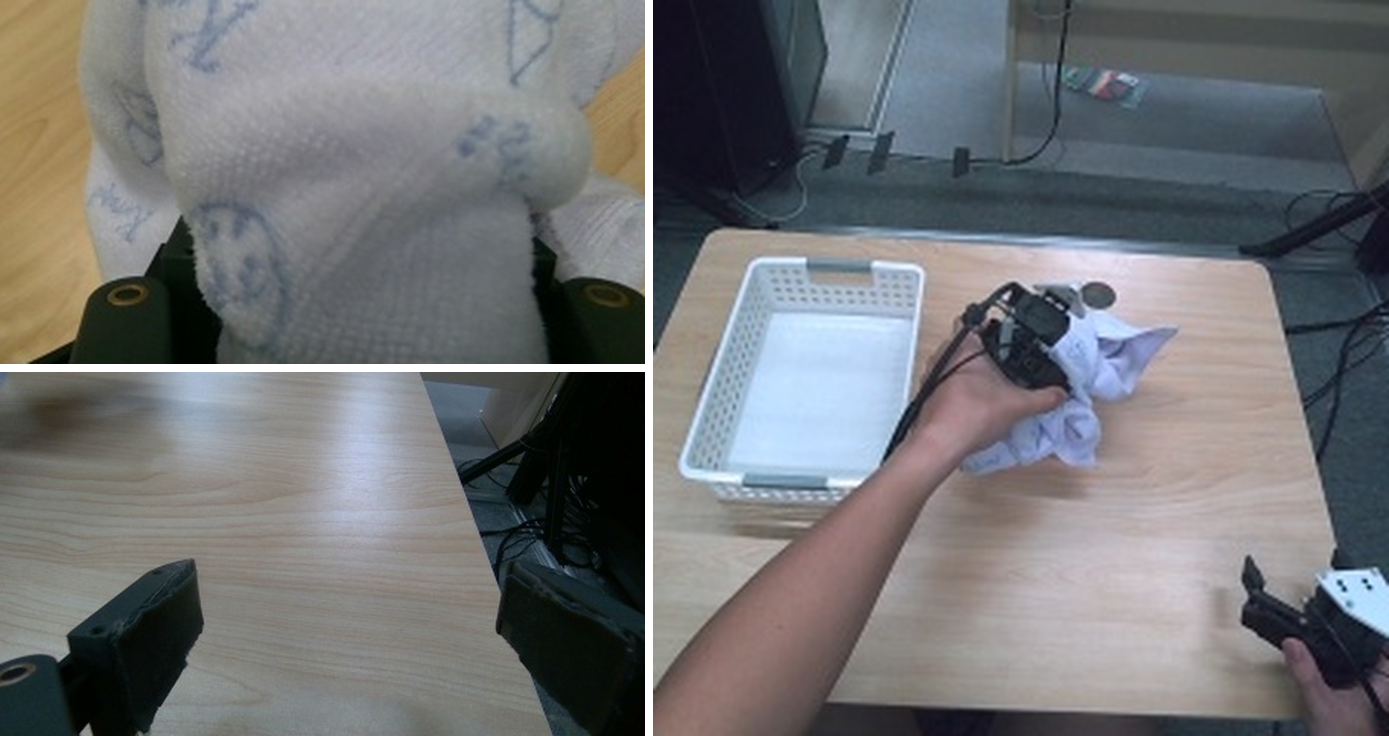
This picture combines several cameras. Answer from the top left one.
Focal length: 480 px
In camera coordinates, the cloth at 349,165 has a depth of 2 in.
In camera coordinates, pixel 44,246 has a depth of 8 in.
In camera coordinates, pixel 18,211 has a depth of 8 in.
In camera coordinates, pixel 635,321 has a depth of 3 in.
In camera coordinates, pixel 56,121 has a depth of 8 in.
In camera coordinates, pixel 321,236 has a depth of 2 in.
